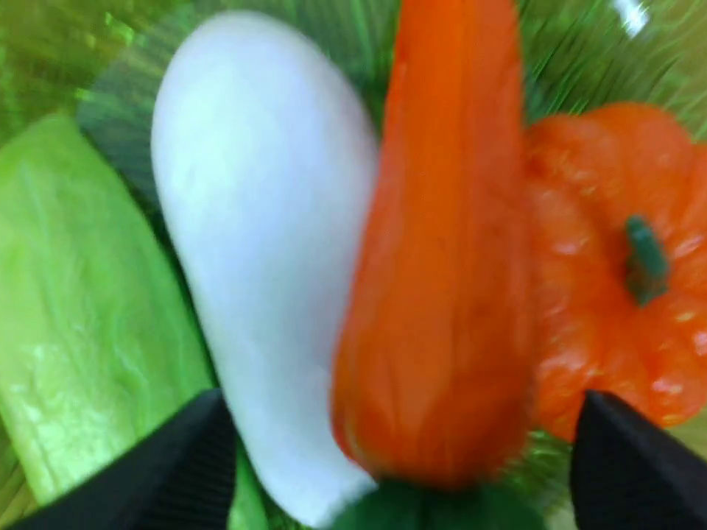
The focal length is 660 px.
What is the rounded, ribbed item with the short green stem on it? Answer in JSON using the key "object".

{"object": "toy pumpkin"}

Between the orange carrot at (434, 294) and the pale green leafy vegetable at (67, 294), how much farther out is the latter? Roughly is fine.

3 centimetres

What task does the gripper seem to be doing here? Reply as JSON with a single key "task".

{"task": "picking up or placing a toy vegetable among other toy vegetables"}

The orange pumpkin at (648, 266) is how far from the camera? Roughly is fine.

14 centimetres

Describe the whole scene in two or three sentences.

A close-up view shows several shiny toy vegetables lying together on a yellowish-green surface. From left to right there is a light green leafy one, a smooth white one, an orange carrot and an orange pumpkin. Two dark, blurry gripper fingers reach in from the bottom of the view, on either side of the carrot's green top.

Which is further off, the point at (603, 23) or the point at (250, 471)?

the point at (603, 23)

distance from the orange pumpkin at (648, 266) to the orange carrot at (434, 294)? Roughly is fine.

7 centimetres

